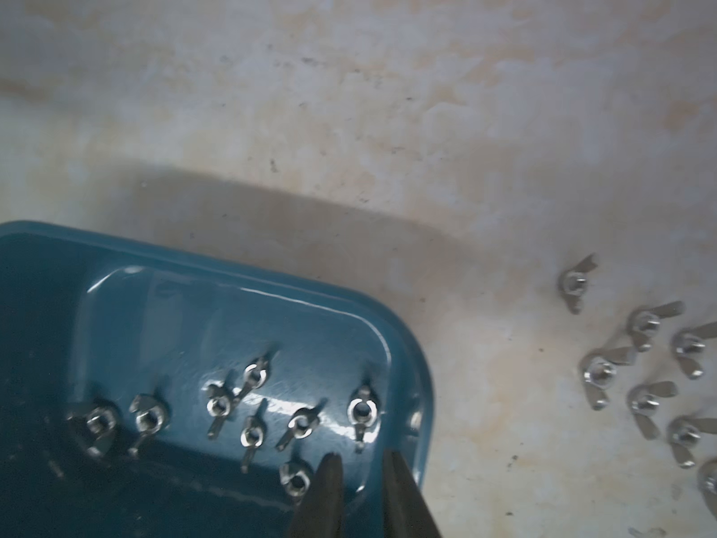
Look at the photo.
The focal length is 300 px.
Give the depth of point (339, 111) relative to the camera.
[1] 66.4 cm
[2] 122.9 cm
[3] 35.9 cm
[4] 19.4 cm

[4] 19.4 cm

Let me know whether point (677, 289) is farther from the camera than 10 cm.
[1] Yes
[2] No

[1] Yes

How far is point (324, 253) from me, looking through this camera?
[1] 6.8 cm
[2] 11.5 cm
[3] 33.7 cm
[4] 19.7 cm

[4] 19.7 cm

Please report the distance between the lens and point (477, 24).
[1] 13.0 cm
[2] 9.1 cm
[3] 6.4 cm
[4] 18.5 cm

[4] 18.5 cm

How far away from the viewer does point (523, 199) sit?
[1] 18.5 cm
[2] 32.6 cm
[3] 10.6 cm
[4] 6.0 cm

[1] 18.5 cm

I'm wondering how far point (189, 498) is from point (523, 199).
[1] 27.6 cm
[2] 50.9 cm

[1] 27.6 cm

